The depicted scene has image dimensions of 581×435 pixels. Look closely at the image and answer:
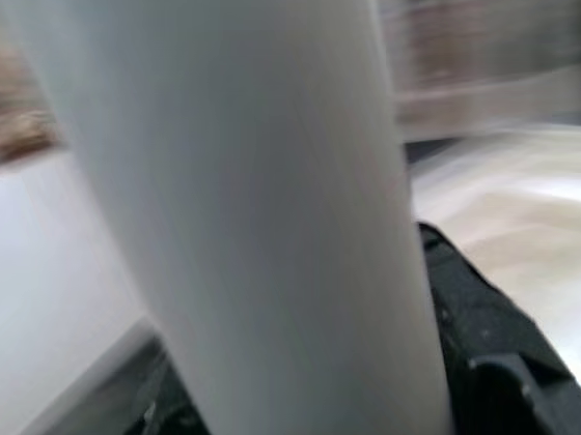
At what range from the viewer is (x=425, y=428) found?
0.187ft

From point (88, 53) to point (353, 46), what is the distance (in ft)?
0.104

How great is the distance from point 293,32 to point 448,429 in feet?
0.185

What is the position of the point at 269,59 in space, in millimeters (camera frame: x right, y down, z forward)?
(-2, -18, 48)

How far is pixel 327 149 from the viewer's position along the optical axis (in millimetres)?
53

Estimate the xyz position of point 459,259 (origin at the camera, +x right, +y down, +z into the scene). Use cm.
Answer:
(2.9, 0.7, 7.3)

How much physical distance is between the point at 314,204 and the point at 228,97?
0.017 metres

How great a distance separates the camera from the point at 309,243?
54 mm

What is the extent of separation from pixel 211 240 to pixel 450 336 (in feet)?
0.116

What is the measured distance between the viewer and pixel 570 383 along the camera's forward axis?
0.056m

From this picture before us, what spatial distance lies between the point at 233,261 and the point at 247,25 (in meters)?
0.028

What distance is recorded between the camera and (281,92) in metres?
0.049

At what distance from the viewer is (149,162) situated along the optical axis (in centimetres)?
5.2

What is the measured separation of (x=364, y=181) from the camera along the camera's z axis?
0.057 metres

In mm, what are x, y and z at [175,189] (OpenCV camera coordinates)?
(-14, -4, 52)

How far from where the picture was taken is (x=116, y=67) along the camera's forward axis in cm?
4.8

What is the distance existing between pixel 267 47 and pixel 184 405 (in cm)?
4.8

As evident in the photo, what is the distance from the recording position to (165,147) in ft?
0.164
